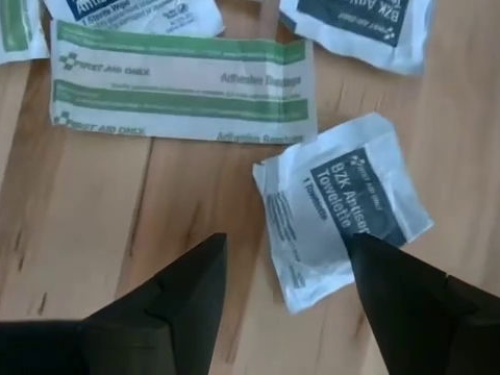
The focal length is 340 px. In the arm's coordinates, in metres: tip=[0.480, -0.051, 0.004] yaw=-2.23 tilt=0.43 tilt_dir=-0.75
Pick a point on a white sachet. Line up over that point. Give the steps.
White sachet: pixel (335, 188)
Spot straight below the gripper: (292, 243)
Gap right in the picture: about 0.015 m
Gap up in the picture: about 0.019 m
Picture right, in the arm's axes = (cos(yaw), sin(yaw)) = (cos(-2.23), sin(-2.23)) = (-0.612, -0.790)
Picture up, in the arm's axes = (-sin(yaw), cos(yaw)) = (0.790, -0.612)
Move = gap right * picture right + gap up * picture up = 0.015 * (-0.612, -0.790) + 0.019 * (0.790, -0.612) = (0.006, -0.023) m
Goal = tip + move = (0.480, -0.051) + (0.006, -0.023) = (0.486, -0.074) m
Length of the move = sqrt(0.006^2 + (-0.023)^2) = 0.024 m
Lined up already (within 0.02 m)? 0.024 >= 0.02, so no
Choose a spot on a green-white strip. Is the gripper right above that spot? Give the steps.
Green-white strip: pixel (104, 99)
Spot straight below the gripper: (292, 243)
Gap right in the picture: about -0.062 m
Gap up in the picture: about 0.047 m
Picture right, in the arm's axes = (cos(yaw), sin(yaw)) = (cos(-2.23), sin(-2.23)) = (-0.612, -0.790)
Picture up, in the arm's axes = (-sin(yaw), cos(yaw)) = (0.790, -0.612)
Move = gap right * picture right + gap up * picture up = -0.062 * (-0.612, -0.790) + 0.047 * (0.790, -0.612) = (0.075, 0.020) m
Goal = tip + move = (0.480, -0.051) + (0.075, 0.020) = (0.555, -0.031) m
Length of the move = sqrt(0.075^2 + 0.020^2) = 0.078 m
Lined up (within 0.02 m)? 0.078 >= 0.02, so no
